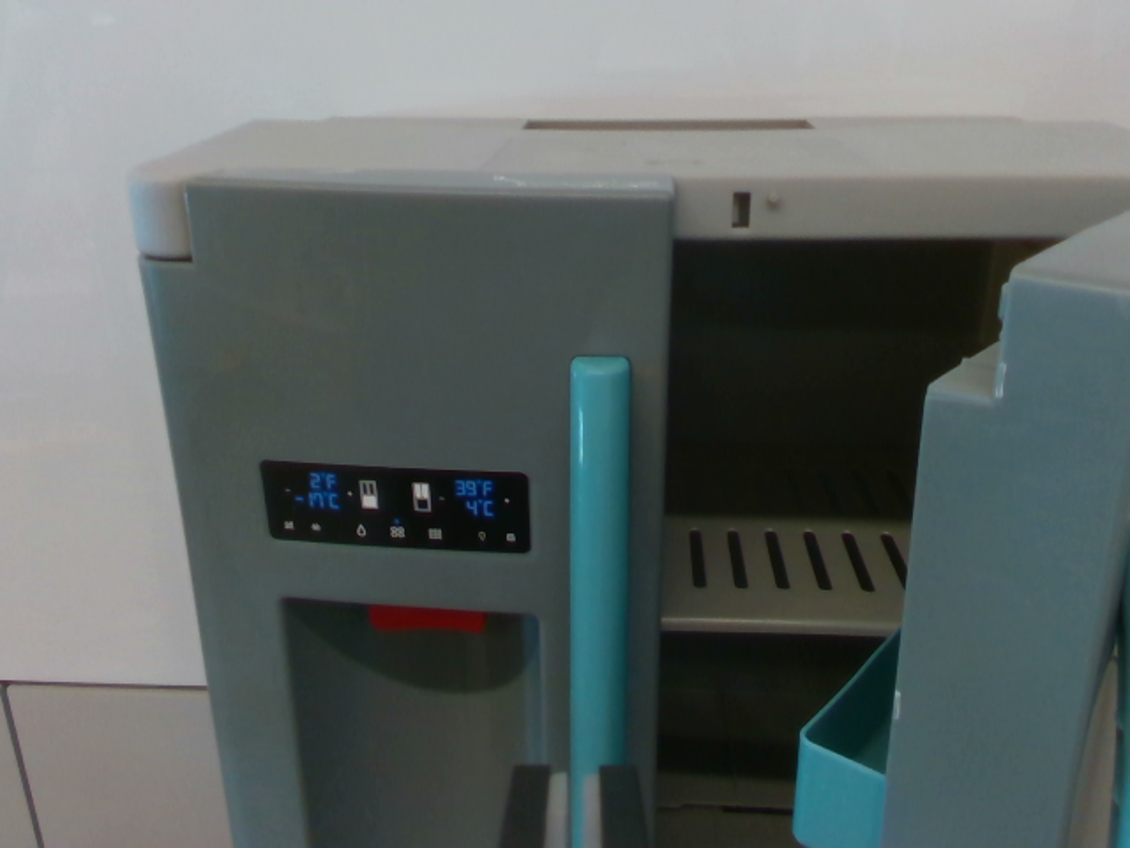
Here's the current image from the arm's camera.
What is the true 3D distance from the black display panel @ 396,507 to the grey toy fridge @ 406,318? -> 6.1cm
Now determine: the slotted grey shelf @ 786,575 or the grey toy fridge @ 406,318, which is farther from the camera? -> the slotted grey shelf
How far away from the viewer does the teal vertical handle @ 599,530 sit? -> 31.4cm
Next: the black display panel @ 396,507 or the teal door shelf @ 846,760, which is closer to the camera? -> the teal door shelf
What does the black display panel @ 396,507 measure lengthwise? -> 8.1cm
